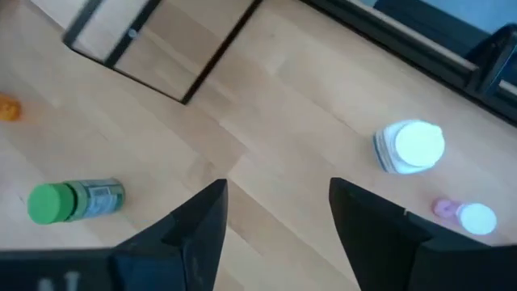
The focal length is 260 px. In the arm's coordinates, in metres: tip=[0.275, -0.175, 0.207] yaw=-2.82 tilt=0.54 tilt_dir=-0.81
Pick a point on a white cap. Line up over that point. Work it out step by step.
White cap: pixel (477, 215)
Going straight down, the gripper lands at: (309, 179)
Offset right in the image ~ 0.147 m
Offset up in the image ~ -0.030 m
Image right, in the arm's axes = (cos(yaw), sin(yaw)) = (cos(-2.82), sin(-2.82)) = (-0.949, -0.316)
Image up, in the arm's axes = (-sin(yaw), cos(yaw)) = (0.316, -0.949)
Move = offset right * image right + offset up * image up = 0.147 * (-0.949, -0.316) + (-0.030) * (0.316, -0.949) = (-0.149, -0.018) m
New position = tip + move = (0.275, -0.175) + (-0.149, -0.018) = (0.126, -0.193) m
Length of the move = sqrt((-0.149)**2 + (-0.018)**2) = 0.150 m
Lined up before moving (within 0.02 m)? 0.150 >= 0.02, so no
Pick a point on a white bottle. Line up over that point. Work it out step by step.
White bottle: pixel (409, 141)
Going straight down, the gripper lands at: (309, 179)
Offset right in the image ~ 0.090 m
Offset up in the image ~ 0.034 m
Image right, in the arm's axes = (cos(yaw), sin(yaw)) = (cos(-2.82), sin(-2.82)) = (-0.949, -0.316)
Image up, in the arm's axes = (-sin(yaw), cos(yaw)) = (0.316, -0.949)
Move = offset right * image right + offset up * image up = 0.090 * (-0.949, -0.316) + 0.034 * (0.316, -0.949) = (-0.075, -0.061) m
New position = tip + move = (0.275, -0.175) + (-0.075, -0.061) = (0.200, -0.236) m
Length of the move = sqrt((-0.075)**2 + (-0.061)**2) = 0.097 m
Lined up before moving (within 0.02 m)? 0.097 >= 0.02, so no
